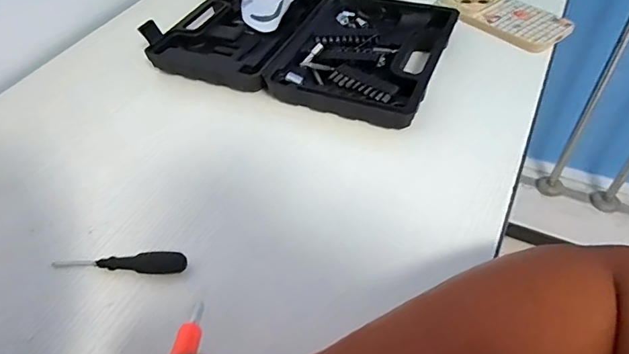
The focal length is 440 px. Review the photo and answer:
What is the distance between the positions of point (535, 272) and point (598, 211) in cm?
102.1

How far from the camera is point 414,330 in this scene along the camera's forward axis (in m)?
0.239

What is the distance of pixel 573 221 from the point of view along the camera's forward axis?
1.139 meters

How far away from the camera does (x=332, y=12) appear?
56.9 cm

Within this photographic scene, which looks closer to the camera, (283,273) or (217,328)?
(217,328)

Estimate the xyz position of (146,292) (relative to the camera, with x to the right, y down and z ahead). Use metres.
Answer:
(-0.132, 0.090, 0.345)

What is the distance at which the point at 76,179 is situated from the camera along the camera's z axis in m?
0.438

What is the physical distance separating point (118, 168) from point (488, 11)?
0.494 metres

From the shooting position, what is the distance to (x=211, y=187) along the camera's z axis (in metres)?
0.420

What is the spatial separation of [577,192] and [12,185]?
123.3cm

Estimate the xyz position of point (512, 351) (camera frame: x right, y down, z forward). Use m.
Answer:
(0.104, 0.092, 0.244)

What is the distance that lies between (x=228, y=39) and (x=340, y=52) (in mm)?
153

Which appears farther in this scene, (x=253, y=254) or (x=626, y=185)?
(x=626, y=185)

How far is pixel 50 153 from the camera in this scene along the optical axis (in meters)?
0.445

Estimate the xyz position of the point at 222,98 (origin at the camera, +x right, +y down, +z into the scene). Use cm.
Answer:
(-10.9, -9.3, 50.6)

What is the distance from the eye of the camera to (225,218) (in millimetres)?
394

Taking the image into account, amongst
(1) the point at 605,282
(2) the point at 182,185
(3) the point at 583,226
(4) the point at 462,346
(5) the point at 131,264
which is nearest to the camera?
(4) the point at 462,346

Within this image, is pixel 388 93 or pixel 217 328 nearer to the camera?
pixel 217 328

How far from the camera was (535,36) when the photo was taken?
1.709ft

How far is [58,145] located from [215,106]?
172mm

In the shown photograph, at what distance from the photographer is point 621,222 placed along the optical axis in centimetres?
111.4

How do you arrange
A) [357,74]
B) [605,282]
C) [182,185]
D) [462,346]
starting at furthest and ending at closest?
1. [357,74]
2. [182,185]
3. [605,282]
4. [462,346]

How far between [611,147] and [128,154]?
1.119 meters
